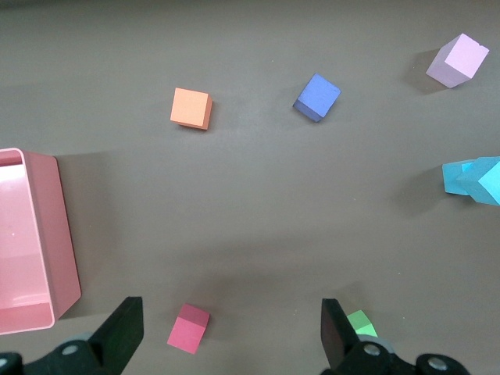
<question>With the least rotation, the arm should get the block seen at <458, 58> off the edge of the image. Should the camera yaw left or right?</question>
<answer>Left.</answer>
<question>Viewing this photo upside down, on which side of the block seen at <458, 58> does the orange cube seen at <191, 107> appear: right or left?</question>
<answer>Right.</answer>
